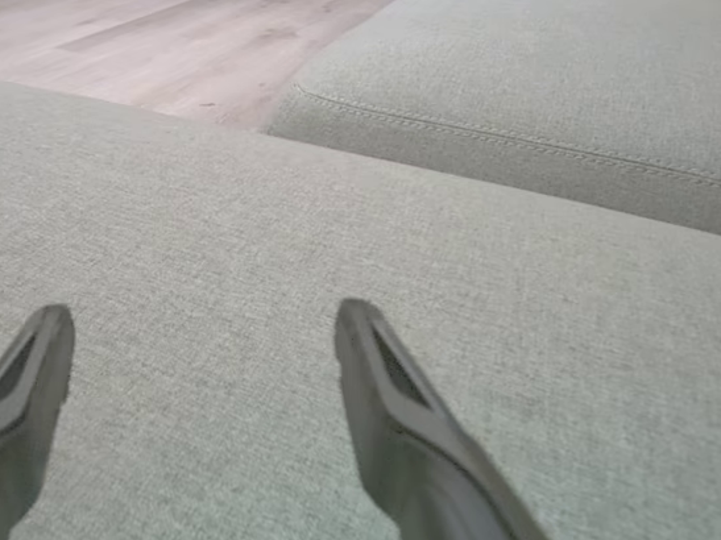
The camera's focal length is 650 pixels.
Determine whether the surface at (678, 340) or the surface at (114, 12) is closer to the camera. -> The surface at (678, 340)
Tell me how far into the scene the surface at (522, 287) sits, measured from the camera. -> Approx. 9.6 inches
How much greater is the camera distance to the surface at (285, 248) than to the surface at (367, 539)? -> Approx. 3.8 inches
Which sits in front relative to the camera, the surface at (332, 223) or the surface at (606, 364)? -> The surface at (606, 364)
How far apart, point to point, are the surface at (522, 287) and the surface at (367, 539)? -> Approx. 4.9 inches
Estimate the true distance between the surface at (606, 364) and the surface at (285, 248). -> Approx. 4.2 inches
